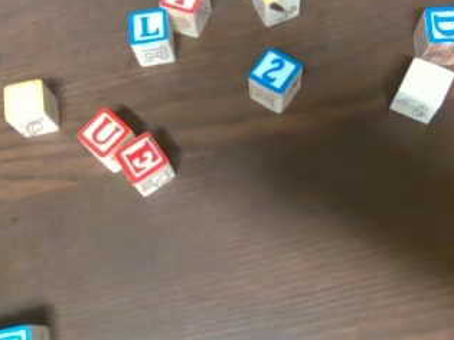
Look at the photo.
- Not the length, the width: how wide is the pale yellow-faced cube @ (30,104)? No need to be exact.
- roughly 4cm
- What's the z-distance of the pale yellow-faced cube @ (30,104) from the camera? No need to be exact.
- roughly 35cm
